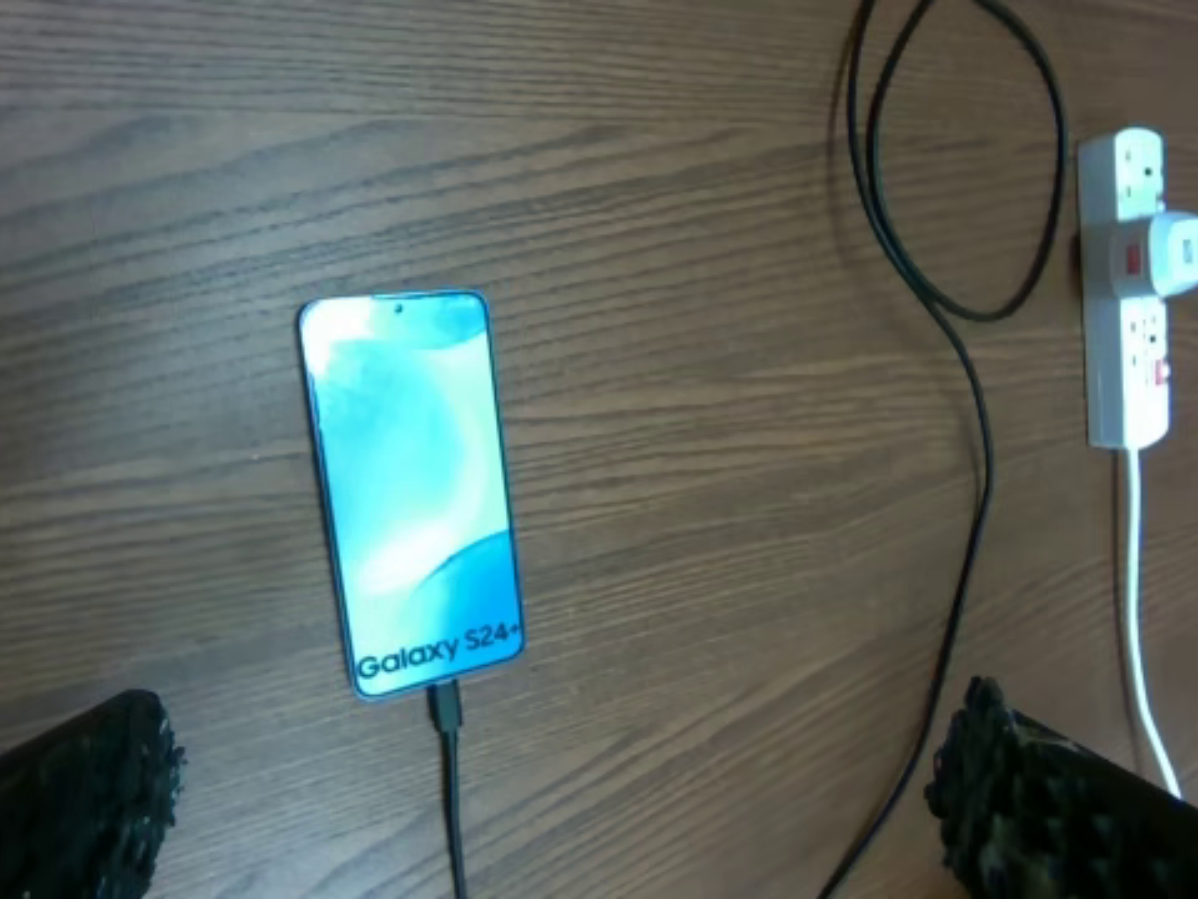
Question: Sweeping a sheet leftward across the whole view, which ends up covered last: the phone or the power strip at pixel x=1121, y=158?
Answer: The phone

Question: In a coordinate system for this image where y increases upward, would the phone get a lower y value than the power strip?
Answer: Yes

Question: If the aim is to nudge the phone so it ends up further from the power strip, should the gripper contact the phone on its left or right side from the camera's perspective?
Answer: Right

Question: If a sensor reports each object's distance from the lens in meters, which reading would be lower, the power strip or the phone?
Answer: The phone

